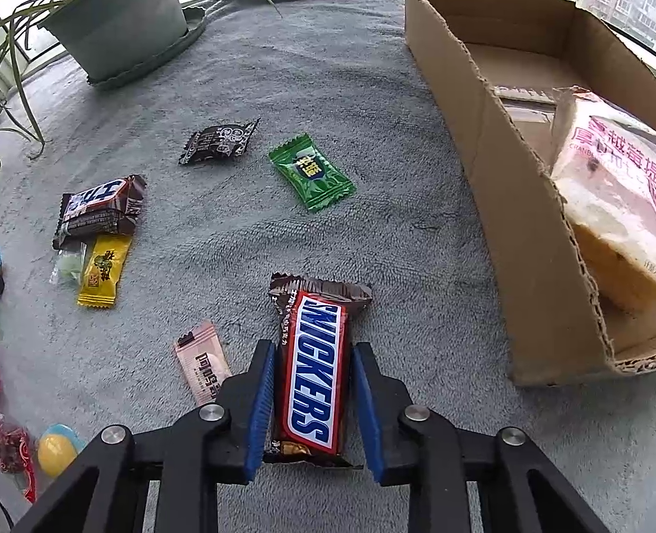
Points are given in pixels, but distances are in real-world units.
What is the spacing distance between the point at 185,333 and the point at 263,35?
0.853 ft

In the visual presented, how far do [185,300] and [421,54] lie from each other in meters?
0.204

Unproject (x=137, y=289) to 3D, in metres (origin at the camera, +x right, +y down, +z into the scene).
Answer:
(-0.099, 0.012, 0.149)

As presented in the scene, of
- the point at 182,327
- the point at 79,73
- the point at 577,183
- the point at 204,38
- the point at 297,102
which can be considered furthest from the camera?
the point at 79,73

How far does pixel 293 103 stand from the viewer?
18.8 cm

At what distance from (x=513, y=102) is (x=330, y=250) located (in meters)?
0.159

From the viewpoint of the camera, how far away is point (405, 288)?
13.4 cm

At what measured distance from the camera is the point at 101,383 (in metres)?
0.130

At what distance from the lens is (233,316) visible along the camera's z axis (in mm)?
137

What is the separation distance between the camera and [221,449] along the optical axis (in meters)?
0.067

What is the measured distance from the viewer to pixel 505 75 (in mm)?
180

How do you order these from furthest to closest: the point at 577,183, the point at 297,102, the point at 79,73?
the point at 79,73 → the point at 297,102 → the point at 577,183

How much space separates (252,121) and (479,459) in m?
0.203

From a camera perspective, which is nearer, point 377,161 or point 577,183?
point 577,183

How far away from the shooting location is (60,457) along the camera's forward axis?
0.102 metres

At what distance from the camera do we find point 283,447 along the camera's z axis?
9.7cm

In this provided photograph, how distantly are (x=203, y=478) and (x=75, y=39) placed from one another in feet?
1.138

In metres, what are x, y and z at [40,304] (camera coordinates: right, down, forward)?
(-0.191, 0.025, 0.153)

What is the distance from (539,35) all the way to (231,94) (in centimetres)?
26.1

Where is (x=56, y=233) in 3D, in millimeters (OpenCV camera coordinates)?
(-187, -24, 167)

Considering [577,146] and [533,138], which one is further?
[533,138]

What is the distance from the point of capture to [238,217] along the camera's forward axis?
0.158m

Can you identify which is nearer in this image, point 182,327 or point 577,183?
point 577,183
